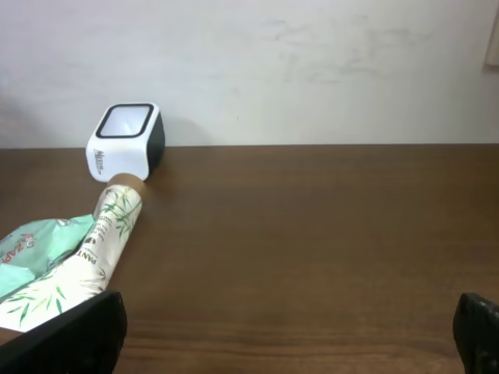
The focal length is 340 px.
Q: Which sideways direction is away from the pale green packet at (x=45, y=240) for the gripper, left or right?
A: Right.
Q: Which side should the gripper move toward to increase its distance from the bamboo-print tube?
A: Right.
